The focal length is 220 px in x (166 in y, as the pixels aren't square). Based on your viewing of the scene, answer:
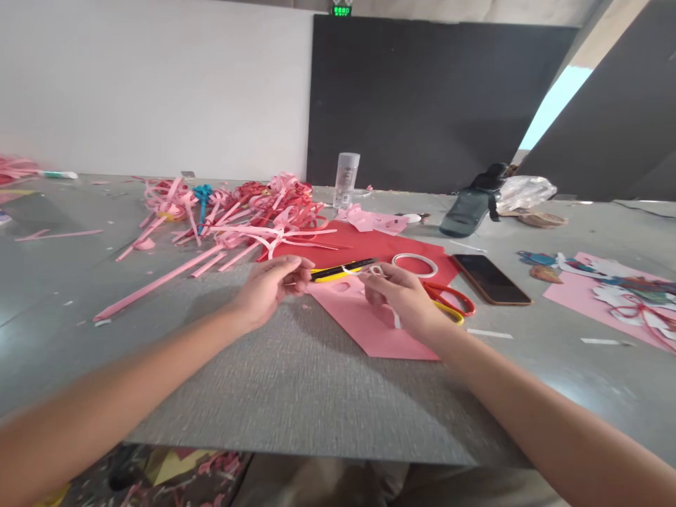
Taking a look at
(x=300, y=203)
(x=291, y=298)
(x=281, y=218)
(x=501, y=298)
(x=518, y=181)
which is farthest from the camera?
(x=518, y=181)

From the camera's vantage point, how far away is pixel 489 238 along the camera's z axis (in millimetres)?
625

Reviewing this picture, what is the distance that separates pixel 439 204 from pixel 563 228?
14.72 inches

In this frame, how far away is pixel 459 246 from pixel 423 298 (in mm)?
372

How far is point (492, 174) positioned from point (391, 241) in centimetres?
28.0

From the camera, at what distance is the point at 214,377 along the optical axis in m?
0.25

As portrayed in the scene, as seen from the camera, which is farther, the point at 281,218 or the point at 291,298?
the point at 281,218

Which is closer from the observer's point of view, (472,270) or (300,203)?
(472,270)

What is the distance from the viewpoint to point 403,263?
0.47 metres

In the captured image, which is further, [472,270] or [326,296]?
[472,270]

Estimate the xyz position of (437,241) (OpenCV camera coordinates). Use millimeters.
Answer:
(249, -40, 577)

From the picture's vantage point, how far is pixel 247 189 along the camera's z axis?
644mm

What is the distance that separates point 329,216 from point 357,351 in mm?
500

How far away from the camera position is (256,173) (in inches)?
33.33

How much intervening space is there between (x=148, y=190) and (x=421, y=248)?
79.3 centimetres

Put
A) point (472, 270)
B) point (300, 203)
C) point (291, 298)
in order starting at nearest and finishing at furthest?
point (291, 298) < point (472, 270) < point (300, 203)

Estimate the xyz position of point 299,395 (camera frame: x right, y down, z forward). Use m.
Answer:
(-0.044, 0.212, 0.245)

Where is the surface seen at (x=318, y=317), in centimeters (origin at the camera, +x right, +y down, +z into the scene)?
(-3.1, 13.1, 34.1)

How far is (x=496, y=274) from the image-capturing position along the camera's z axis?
18.80 inches

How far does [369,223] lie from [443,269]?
25.6 centimetres

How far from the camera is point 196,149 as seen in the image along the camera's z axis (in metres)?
0.81

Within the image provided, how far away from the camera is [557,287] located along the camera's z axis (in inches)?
18.55

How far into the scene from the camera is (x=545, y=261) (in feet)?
1.81
